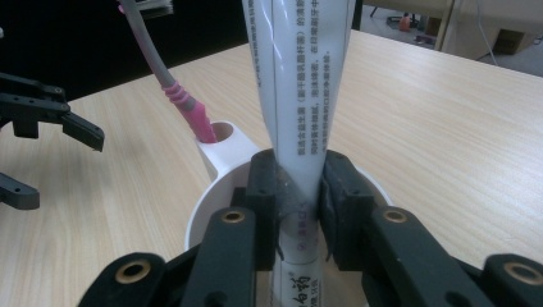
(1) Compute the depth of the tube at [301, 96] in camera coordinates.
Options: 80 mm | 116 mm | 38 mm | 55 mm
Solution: 80 mm
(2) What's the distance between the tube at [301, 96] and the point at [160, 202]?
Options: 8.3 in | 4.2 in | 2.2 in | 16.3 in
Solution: 8.3 in
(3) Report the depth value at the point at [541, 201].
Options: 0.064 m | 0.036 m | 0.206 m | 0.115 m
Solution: 0.206 m
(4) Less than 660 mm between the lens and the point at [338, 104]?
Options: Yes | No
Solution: Yes
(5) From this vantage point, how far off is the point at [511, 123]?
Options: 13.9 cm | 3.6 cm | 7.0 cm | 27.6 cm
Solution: 27.6 cm
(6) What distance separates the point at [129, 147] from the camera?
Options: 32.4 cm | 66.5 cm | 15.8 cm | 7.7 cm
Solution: 32.4 cm
